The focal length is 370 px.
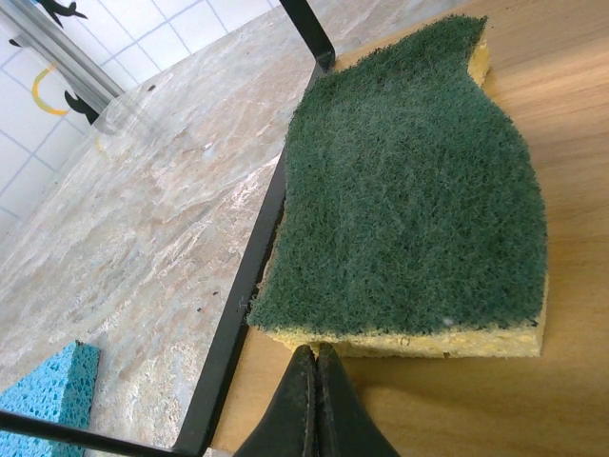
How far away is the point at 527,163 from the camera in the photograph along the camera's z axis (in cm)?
7.7

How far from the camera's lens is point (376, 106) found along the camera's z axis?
0.116m

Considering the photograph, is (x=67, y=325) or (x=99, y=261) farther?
(x=99, y=261)

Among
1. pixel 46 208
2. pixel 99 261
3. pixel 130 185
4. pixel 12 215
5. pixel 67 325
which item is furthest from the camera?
pixel 12 215

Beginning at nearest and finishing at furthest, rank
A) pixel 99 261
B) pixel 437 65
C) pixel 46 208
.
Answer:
1. pixel 437 65
2. pixel 99 261
3. pixel 46 208

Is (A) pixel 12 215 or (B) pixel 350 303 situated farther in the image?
(A) pixel 12 215

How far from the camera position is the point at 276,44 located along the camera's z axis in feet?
1.027

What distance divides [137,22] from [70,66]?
0.147m

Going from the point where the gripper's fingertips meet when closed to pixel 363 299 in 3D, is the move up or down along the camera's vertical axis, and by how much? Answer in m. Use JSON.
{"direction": "up", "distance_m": 0.020}

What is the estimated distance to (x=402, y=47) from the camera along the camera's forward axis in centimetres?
12.9

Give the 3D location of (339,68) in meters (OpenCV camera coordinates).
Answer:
(0.017, -0.086, 0.199)

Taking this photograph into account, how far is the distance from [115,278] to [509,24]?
0.783 ft

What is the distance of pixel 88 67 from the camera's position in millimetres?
573

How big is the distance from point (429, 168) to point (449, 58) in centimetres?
4.8

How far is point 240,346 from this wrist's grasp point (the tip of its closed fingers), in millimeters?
35

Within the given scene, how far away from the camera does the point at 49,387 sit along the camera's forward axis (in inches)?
6.56

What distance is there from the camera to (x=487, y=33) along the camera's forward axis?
14.9 centimetres

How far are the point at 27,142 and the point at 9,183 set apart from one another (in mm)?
65

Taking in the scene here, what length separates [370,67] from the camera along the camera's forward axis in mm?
133

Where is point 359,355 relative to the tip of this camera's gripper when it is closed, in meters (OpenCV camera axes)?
(0.011, -0.002, 0.001)

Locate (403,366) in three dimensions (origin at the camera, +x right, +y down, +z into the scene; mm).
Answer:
(23, 33, 91)

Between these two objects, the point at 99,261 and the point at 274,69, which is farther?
the point at 274,69

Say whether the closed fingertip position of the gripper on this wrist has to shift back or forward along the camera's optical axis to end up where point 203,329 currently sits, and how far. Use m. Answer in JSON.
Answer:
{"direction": "forward", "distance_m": 0.060}

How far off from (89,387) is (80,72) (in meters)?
0.566

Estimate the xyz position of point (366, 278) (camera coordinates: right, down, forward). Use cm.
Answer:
(1.3, 1.1, 8.2)

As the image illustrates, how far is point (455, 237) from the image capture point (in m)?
0.074

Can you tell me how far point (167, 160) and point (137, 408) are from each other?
0.195 meters
